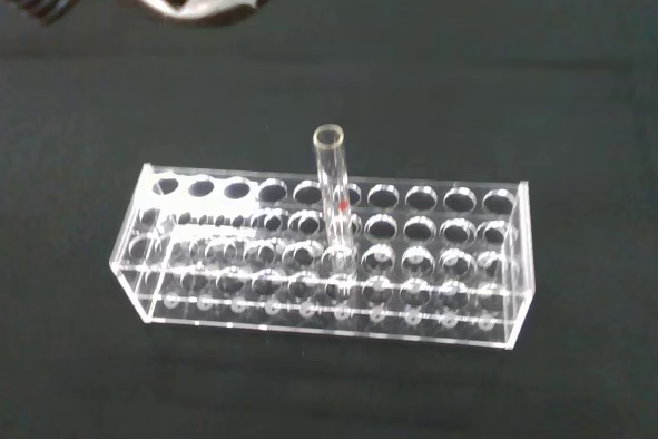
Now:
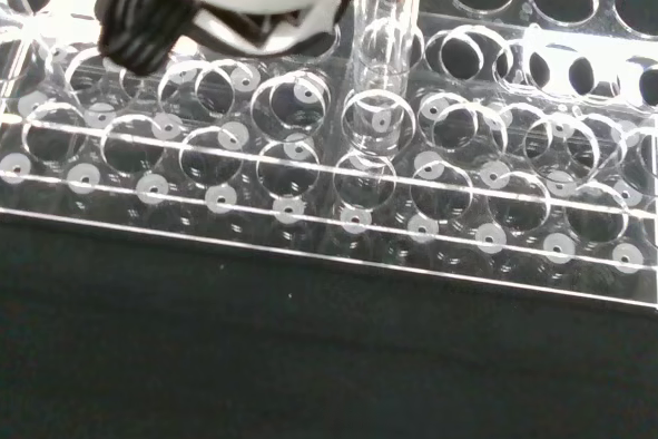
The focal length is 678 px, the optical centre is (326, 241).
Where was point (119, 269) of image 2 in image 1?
[224, 342]
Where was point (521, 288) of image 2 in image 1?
[434, 341]
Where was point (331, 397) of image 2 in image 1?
[333, 399]
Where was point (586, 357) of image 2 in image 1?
[467, 372]
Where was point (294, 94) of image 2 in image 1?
[309, 249]
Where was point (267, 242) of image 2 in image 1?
[298, 324]
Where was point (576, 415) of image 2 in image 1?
[462, 401]
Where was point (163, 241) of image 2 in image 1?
[245, 327]
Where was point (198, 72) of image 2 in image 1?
[259, 247]
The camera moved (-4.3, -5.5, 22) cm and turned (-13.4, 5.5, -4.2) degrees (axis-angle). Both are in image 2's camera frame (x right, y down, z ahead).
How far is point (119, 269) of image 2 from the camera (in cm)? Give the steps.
Same point in image 1: (224, 342)
Lens distortion: small
Without the rotation = (224, 342) rotated by (13.4, -5.5, 4.2) degrees = (155, 173)
Shift in y = 173 - 269 = -96 px
Pixels from centre = 173 - 241 = -68 px
Depth = (focal length * move down - pixels from centre * move ahead) / shift = (678 * (-5.5) - (-68) * 22) / (-96) = (-3729 - (-1496)) / (-96) = -2233 / (-96) = 23.3 cm
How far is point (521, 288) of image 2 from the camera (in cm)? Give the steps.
Same point in image 1: (434, 341)
Lens distortion: small
Without the rotation = (434, 341) rotated by (13.4, -5.5, 4.2) degrees = (366, 187)
Shift in x = 366 - 521 = -155 px
Pixels from centre = 366 - 326 = 40 px
Depth = (focal length * move right - pixels from centre * move ahead) / shift = (678 * (-4.3) - 40 * 22) / (-155) = (-2915.4 - 880) / (-155) = -3795.4 / (-155) = 24.5 cm
